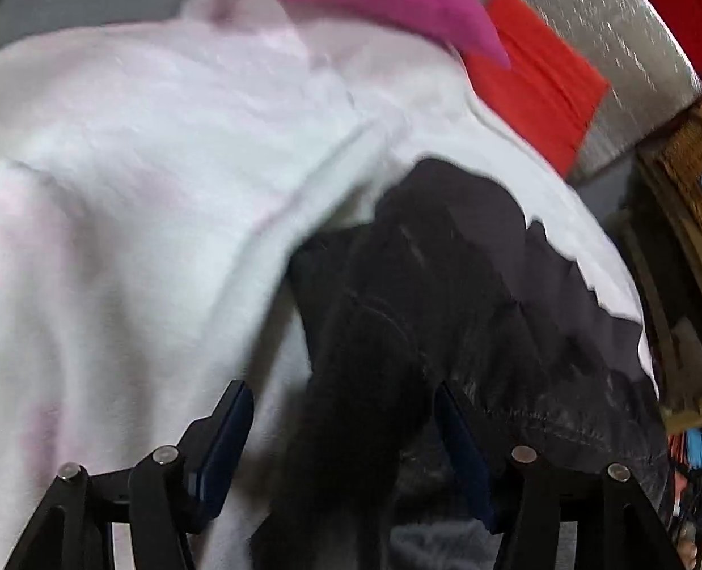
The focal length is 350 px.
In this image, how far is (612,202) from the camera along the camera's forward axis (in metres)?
0.976

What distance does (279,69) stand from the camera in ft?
0.982

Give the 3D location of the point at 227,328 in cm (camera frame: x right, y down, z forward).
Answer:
(-5.4, 1.9, 14.6)

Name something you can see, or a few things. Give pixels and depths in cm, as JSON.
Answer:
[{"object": "folded red cloth", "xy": [535, 83], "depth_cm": 62.7}, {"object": "black jacket", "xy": [397, 276], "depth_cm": 14.9}]

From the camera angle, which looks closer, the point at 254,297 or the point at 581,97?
the point at 254,297

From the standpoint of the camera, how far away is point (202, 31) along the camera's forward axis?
0.289 m

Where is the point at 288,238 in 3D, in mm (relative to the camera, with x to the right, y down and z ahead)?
(-33, -25, 180)

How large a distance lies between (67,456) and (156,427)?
4.4 centimetres

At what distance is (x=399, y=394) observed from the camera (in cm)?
12.4

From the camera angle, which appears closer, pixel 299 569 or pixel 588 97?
pixel 299 569

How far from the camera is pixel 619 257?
700mm

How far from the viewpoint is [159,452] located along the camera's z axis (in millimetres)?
68

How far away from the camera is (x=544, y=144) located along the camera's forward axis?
67.1 cm

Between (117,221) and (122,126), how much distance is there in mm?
84

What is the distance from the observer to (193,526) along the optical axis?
5.9 centimetres

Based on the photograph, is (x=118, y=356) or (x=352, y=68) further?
(x=352, y=68)

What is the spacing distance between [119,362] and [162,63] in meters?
0.256

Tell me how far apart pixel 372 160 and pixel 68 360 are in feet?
0.806
